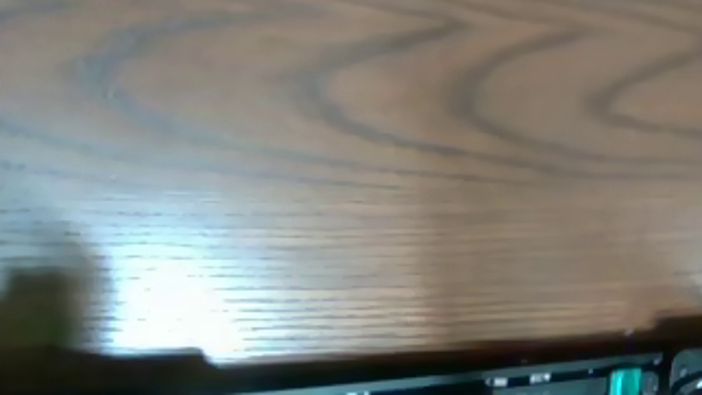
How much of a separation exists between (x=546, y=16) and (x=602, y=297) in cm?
19.1

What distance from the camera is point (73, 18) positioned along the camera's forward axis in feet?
1.129

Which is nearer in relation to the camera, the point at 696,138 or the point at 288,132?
the point at 288,132

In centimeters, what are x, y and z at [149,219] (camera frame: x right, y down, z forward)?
(-10.8, 1.1, 37.6)

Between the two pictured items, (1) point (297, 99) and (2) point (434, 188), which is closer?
(1) point (297, 99)

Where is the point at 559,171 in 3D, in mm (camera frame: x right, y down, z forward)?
(130, -17, 449)

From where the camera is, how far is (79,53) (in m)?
0.348

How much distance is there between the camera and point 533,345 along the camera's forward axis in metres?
0.470

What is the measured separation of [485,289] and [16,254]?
0.896ft

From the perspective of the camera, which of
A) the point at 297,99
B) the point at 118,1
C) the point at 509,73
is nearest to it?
the point at 118,1

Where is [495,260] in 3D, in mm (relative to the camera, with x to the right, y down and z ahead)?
(90, 39, 448)

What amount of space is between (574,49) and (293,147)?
0.606 ft

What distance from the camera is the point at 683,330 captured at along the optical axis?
507mm

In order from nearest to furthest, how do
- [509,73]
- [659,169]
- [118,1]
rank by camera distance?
[118,1], [509,73], [659,169]

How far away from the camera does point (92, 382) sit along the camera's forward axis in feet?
1.260

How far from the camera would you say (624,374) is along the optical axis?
0.463m

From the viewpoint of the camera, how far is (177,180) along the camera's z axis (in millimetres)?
376

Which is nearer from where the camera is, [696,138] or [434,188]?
[434,188]

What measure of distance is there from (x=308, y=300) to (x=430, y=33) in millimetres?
168

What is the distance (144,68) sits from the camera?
36.0 cm

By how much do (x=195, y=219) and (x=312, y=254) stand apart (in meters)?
0.071

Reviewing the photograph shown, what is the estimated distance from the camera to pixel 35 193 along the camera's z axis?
356 millimetres

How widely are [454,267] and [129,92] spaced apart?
0.713 ft
